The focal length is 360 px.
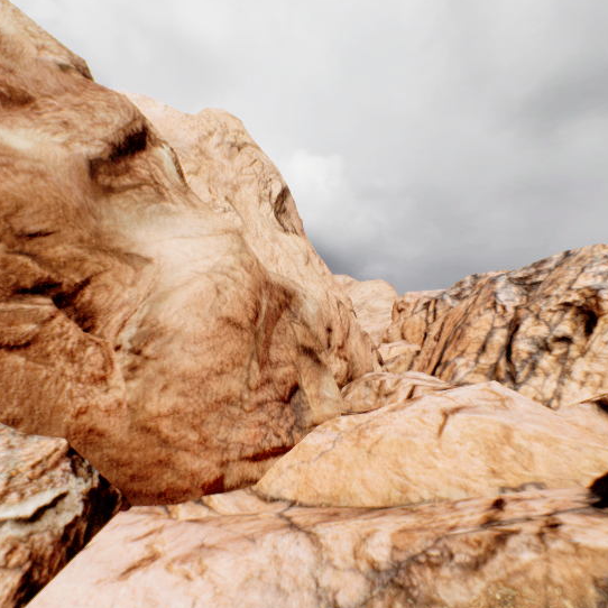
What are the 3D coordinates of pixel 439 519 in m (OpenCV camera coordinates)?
(2.20, 3.51, 5.61)

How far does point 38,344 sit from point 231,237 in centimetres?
504

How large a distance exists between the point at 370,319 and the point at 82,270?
153 ft

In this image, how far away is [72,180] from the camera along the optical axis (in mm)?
8424

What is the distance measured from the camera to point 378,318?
51851mm

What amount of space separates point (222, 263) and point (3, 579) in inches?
273

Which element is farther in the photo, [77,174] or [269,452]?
[269,452]

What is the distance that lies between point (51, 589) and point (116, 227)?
23.8 feet

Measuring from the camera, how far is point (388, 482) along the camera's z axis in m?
8.04

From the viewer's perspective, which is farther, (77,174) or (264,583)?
(77,174)

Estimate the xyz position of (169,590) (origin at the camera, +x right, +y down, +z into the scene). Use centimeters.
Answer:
(-213, 458, 563)

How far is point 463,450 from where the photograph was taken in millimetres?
8104

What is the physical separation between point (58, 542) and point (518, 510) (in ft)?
25.1

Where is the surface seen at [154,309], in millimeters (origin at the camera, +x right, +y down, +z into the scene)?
(-3407, 133, 8323)

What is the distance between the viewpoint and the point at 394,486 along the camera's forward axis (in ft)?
26.0

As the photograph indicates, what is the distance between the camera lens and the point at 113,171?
9.22 metres

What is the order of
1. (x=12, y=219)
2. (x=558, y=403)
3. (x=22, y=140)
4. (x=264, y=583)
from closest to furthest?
(x=264, y=583), (x=12, y=219), (x=22, y=140), (x=558, y=403)

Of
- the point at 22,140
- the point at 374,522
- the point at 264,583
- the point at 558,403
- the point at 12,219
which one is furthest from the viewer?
the point at 558,403

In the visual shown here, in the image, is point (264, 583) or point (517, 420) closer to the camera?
point (264, 583)

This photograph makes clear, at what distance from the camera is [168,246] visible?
30.4 feet

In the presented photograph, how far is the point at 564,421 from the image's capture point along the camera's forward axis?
841 centimetres

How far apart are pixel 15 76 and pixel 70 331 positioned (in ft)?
21.0

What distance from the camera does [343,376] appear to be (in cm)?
1534
